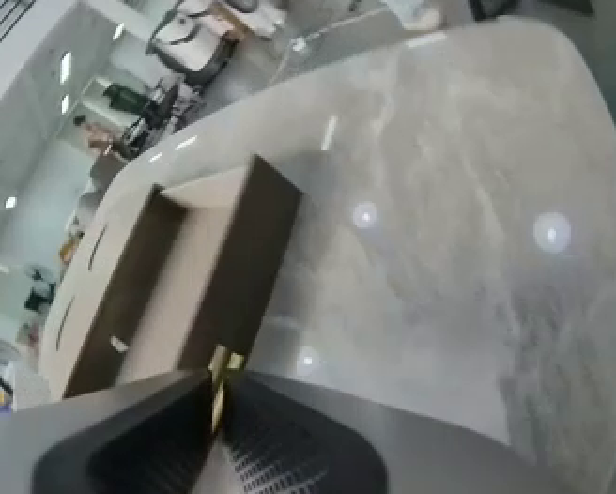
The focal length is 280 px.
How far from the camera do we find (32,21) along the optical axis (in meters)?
1.85

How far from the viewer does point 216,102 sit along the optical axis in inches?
115.95

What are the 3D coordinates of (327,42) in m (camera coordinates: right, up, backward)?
(0.224, 1.490, -1.840)

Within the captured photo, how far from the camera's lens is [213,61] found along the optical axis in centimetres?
327.6

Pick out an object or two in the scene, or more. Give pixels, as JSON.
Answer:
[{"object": "small gold knob", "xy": [222, 367]}]

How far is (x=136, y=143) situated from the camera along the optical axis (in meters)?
2.95

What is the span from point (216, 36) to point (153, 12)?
4446mm

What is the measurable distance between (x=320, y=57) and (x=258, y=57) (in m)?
1.26

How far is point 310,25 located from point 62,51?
455.6 cm

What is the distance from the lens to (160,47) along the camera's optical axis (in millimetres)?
2879

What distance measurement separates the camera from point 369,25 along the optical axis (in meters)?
1.59

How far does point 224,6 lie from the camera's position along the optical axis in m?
3.00

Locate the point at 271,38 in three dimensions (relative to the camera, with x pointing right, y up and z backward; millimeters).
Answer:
(-280, 2317, -2690)

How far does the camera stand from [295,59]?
80.80 inches

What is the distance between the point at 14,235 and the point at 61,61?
14.522 ft
